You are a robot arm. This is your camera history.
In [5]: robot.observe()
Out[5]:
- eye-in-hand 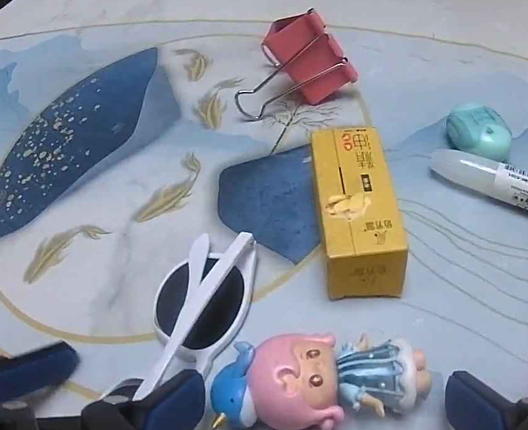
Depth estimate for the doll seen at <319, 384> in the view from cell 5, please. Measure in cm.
14
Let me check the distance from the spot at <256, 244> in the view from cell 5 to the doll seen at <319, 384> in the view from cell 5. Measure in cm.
9
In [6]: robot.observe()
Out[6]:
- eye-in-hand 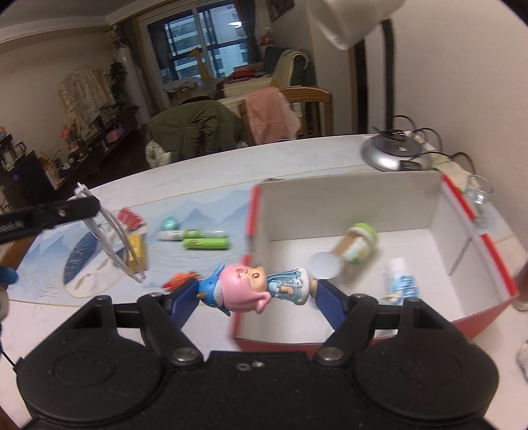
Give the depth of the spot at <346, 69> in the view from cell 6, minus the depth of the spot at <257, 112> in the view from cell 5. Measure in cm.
142
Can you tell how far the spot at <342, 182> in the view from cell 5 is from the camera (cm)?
19
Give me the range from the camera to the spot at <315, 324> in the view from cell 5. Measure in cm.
19
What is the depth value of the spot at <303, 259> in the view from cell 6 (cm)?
36
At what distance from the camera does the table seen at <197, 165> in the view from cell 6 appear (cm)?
65
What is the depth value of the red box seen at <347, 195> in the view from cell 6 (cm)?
32
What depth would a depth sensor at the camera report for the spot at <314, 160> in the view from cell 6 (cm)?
56
